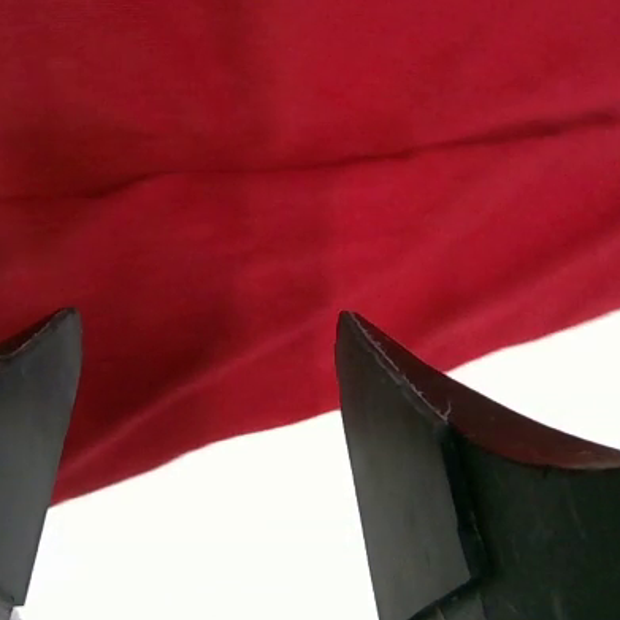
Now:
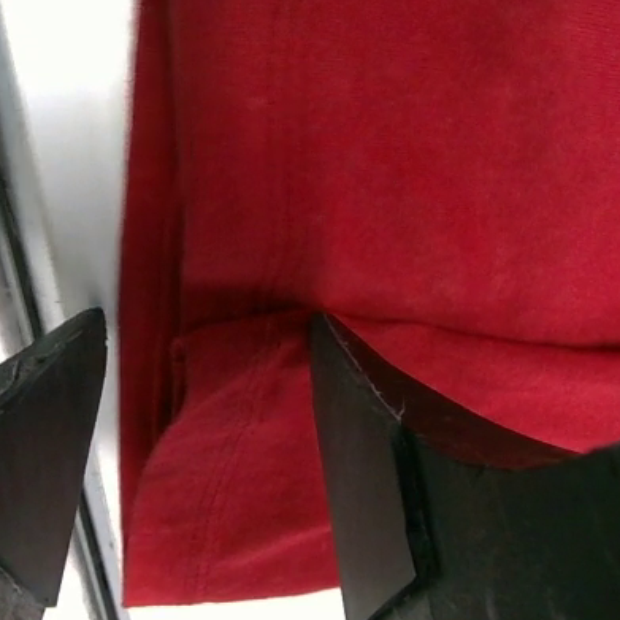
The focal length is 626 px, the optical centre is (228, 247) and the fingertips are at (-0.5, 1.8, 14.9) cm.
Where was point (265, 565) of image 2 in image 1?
[111, 448]
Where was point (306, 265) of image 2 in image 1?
[49, 129]
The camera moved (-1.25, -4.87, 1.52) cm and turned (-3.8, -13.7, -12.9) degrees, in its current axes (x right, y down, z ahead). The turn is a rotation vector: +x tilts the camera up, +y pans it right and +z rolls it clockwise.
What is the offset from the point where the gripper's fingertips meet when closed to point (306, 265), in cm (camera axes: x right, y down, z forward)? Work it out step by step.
In image 1: (49, 129)
Lens distortion: small
With the camera's turn undone = (49, 129) rotated by (3.8, 13.7, 12.9) degrees = (235, 70)
Parallax in y = 70 − 265 = -195 px
Pixels from centre = 70 − 247 = -177 px
Depth = (focal length × move down − pixels from centre × move ahead) ÷ parallax = (626 × (-4.87) − (-177) × 1.52) ÷ (-195) = (-3048.62 − (-269.04)) ÷ (-195) = -2779.58 ÷ (-195) = 14.3 cm
Right of the camera = (x − centre x) × depth ÷ focal length = (306 − 228) × 14.3 ÷ 626 = 1.8 cm
Down from the camera = (y − centre y) × depth ÷ focal length = (265 − 247) × 14.3 ÷ 626 = 0.4 cm
Offset = (right, down, depth) − fingertips = (1.8, 0.4, 14.3) − (-0.5, 1.8, 14.9) = (2.3, -1.4, -0.6) cm
If I closed now, would that point be between the fingertips? maybe
